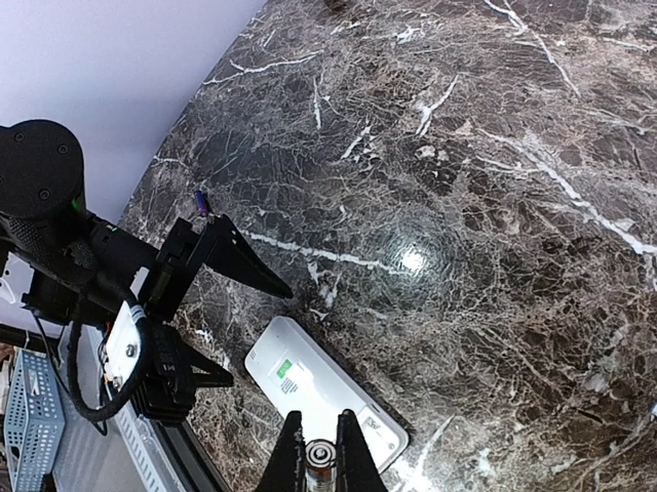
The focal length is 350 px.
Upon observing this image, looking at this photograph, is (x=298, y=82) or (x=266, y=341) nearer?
(x=266, y=341)

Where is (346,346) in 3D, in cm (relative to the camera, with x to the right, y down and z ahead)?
(2.0, 7.2, 24.4)

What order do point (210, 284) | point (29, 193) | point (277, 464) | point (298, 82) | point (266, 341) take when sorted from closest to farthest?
1. point (277, 464)
2. point (29, 193)
3. point (266, 341)
4. point (210, 284)
5. point (298, 82)

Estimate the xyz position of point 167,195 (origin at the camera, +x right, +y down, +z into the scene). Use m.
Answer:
(-0.225, -0.077, 0.487)

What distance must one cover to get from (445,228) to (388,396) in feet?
0.392

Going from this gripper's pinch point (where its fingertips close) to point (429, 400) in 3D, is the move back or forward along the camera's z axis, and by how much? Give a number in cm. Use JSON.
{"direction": "forward", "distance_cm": 10.4}

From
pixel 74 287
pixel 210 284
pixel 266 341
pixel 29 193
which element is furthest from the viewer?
pixel 210 284

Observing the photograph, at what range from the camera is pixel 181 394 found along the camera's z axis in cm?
14.9

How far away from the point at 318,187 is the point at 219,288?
0.143 metres

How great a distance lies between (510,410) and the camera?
167mm

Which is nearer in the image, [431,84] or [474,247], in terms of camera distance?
[474,247]

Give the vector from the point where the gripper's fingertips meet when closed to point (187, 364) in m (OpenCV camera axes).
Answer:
(-0.067, 0.008, 0.070)

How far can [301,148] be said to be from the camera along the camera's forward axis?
13.58 inches

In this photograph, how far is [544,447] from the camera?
14.7 cm

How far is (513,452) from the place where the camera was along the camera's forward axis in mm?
156

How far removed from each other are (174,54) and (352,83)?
420mm

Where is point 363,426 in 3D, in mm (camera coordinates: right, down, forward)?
(28, 113, 201)

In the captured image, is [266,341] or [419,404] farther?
[266,341]

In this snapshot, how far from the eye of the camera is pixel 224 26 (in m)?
0.587

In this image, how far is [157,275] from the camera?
203 millimetres

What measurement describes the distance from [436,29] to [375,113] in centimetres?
12.0

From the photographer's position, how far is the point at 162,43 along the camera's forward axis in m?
0.529

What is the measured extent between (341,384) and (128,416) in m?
0.323

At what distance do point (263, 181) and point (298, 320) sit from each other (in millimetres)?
157

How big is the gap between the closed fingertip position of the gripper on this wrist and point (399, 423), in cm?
13.5

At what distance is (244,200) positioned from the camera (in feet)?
1.207

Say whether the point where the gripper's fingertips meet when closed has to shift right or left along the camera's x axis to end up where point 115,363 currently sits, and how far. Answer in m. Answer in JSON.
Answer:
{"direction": "left", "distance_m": 0.113}
